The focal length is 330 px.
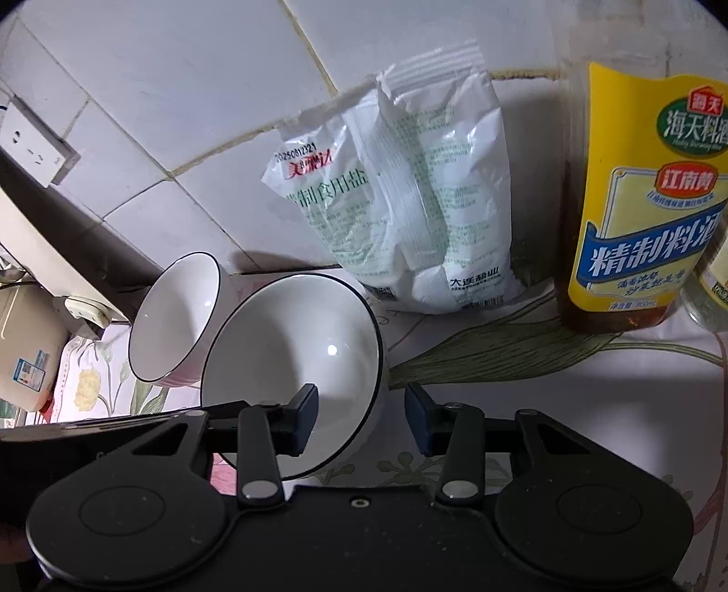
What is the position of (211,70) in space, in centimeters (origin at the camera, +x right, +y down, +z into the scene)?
(-7.7, -12.8, 12.9)

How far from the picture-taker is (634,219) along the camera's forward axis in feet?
0.29

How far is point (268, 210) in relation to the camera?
23.3cm

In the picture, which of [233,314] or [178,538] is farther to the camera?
[233,314]

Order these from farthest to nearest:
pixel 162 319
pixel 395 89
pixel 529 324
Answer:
pixel 162 319
pixel 529 324
pixel 395 89

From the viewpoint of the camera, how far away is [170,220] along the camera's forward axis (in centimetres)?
26.2

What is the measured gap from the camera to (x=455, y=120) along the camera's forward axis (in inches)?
4.48

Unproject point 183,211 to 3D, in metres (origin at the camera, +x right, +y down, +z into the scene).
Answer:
(-0.148, -0.088, 0.250)

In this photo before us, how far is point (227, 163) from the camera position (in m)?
0.19

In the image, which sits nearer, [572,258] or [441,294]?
[572,258]

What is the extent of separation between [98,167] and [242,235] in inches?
5.87

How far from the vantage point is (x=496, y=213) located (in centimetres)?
14.3

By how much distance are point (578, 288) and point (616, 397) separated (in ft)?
0.23

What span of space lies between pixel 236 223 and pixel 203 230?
4.0 centimetres

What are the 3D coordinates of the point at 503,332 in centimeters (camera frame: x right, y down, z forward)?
(8.7, 1.0, 19.2)

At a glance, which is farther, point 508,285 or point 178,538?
point 508,285

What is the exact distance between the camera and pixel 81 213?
267 mm

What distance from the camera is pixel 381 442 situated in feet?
0.63

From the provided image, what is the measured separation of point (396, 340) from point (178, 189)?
20.0 cm

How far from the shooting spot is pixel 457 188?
0.14 meters

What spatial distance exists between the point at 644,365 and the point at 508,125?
15.4 centimetres

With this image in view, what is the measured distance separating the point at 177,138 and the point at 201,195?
0.187 feet

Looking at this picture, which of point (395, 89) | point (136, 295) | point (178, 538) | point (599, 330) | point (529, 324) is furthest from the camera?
point (136, 295)
